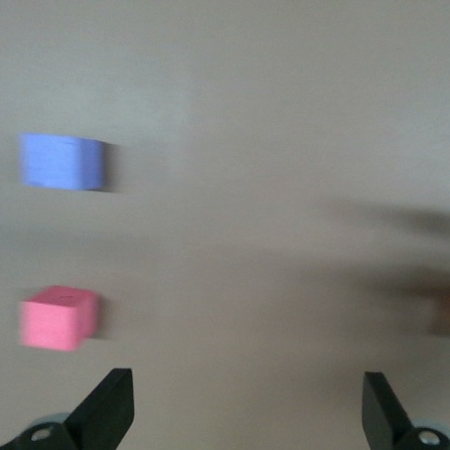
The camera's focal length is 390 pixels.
**Question:** Estimate the vertical offset, in the end effector's frame, from the end-effector axis to the purple-blue cube at column 55, row 161.
Options: up by 0.132 m | down by 0.132 m
**Answer:** up by 0.132 m

**Question:** Robot, is the pinkish-red cube at column 58, row 316 under 0.6 m from your finger tips?
Options: Yes | No
**Answer:** Yes

**Question:** how far left-right is the purple-blue cube at column 55, row 161 relative to the hand
Options: left by 0.232 m | right by 0.232 m
**Answer:** left by 0.232 m

**Question:** How far does the arm still need to advance before the fingertips are even with the purple-blue cube at column 55, row 161?
Options: 0.463 m | 0.280 m
**Answer:** 0.280 m

